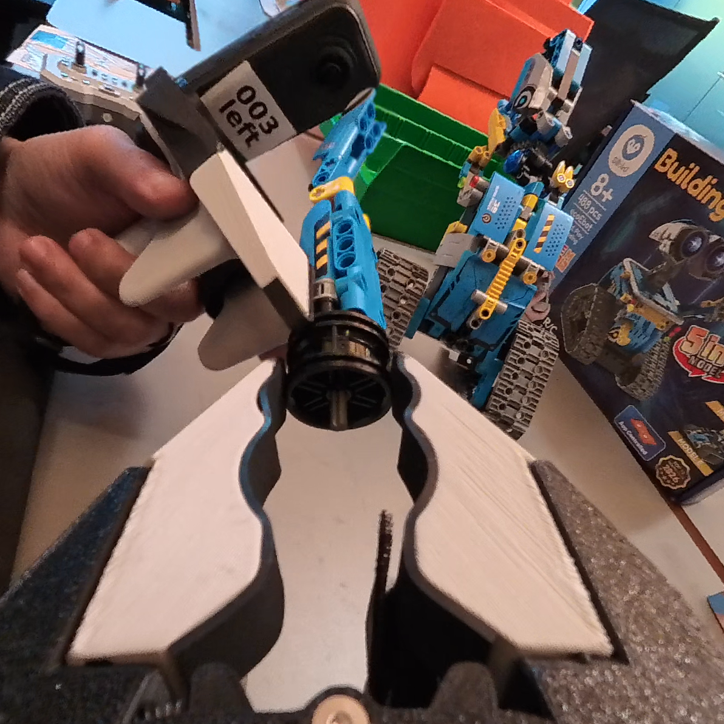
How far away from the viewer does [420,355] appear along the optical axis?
0.44 metres

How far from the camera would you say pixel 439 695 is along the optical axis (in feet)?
0.18

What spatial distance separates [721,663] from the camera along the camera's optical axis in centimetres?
5.9

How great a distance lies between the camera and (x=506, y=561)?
7.2cm

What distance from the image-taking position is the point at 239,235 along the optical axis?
0.479ft

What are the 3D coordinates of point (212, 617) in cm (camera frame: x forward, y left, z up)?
(6.2, 2.1, -3.5)

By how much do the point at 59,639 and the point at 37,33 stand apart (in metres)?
0.69

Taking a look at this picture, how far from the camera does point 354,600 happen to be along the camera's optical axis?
23.6 cm

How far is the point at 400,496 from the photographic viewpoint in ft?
1.00

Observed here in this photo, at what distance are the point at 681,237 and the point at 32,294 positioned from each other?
505 mm

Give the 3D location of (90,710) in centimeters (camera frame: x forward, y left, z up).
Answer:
(5.1, 3.2, -4.1)

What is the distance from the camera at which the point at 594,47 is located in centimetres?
134.0

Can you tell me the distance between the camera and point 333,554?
251 mm

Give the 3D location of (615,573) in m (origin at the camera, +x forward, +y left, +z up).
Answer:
(0.071, -0.037, -0.032)
